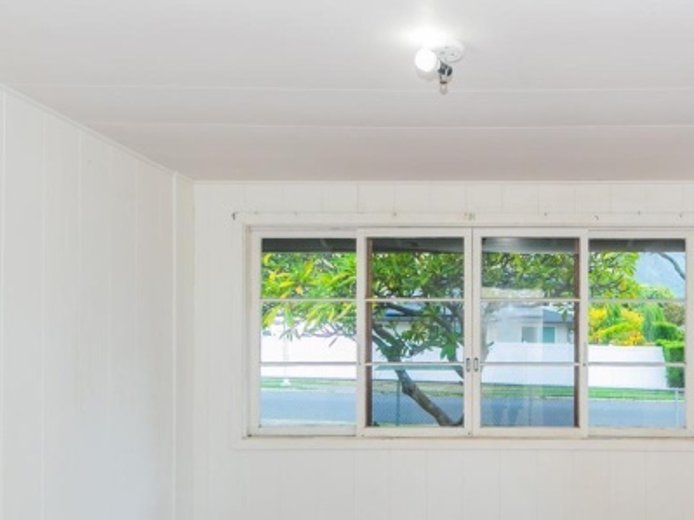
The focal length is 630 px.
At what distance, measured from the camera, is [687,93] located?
2.43 m

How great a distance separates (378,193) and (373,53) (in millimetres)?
1946

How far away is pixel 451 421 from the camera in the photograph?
4081mm

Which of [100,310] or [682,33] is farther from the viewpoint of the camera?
[100,310]

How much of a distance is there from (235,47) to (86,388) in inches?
76.1

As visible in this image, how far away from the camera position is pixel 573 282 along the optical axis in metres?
3.98

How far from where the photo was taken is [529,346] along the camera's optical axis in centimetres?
401

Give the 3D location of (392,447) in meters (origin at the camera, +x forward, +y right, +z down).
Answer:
(4.05, 0.31, 1.23)

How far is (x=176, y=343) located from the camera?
14.1ft

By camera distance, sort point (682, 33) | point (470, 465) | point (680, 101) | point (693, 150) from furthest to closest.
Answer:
point (470, 465) → point (693, 150) → point (680, 101) → point (682, 33)

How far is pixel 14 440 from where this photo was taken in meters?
2.98

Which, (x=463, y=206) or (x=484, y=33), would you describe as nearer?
(x=484, y=33)

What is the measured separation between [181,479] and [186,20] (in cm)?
297

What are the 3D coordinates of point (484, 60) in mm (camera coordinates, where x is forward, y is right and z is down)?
(2296, 508, -713)

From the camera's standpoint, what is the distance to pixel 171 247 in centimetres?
427

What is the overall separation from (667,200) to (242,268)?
2828 millimetres

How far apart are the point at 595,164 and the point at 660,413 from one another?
1.70 m

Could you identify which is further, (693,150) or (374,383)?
(374,383)

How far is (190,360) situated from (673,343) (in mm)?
3185

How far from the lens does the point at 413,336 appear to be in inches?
166

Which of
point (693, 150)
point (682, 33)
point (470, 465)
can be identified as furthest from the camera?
point (470, 465)

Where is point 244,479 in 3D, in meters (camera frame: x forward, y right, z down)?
(4.27, -0.64, 1.45)

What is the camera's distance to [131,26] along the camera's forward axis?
234 cm
